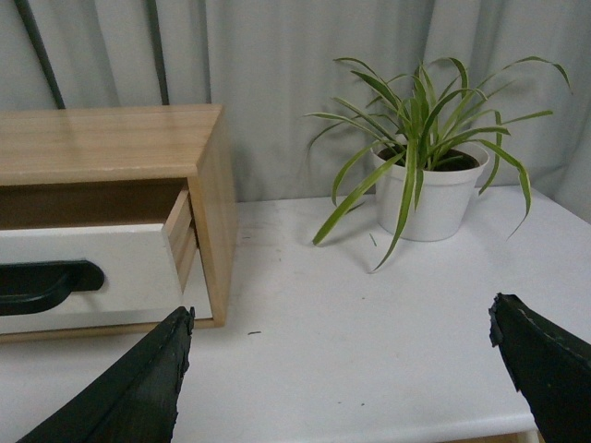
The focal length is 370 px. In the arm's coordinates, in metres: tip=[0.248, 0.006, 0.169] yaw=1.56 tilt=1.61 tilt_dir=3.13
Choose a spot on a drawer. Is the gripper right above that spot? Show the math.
Drawer: at (110, 278)
Where the gripper would land: below the image
Error right in the image ≈ -0.157 m
Error up in the image ≈ 0.158 m
Image right, in the arm's axes = (cos(yaw), sin(yaw)) = (cos(1.56), sin(1.56)) = (0.011, 1.000)
Image up, in the arm's axes = (-sin(yaw), cos(yaw)) = (-1.000, 0.011)
Move = error right × image right + error up × image up = -0.157 × (0.011, 1.000) + 0.158 × (-1.000, 0.011) = (-0.160, -0.155) m
Target = tip + move = (0.248, 0.006) + (-0.160, -0.155) = (0.088, -0.149) m
Distance to move = √((-0.160)² + (-0.155)²) = 0.223 m
Lined up (within 0.02 m)? 0.223 ≥ 0.02, so no
